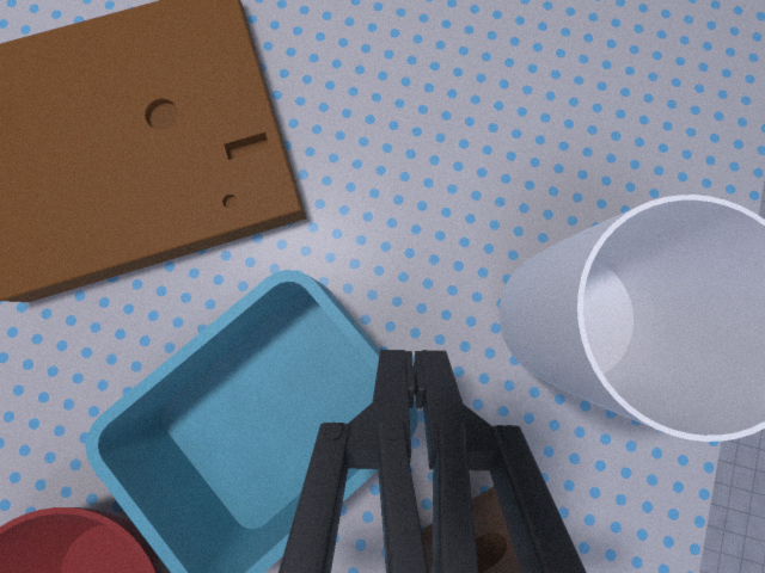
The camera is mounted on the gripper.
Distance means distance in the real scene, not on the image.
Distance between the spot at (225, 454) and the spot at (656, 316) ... 22.7 cm
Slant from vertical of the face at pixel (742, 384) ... 0 degrees
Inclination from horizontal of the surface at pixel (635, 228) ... 89 degrees
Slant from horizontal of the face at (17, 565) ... 53 degrees
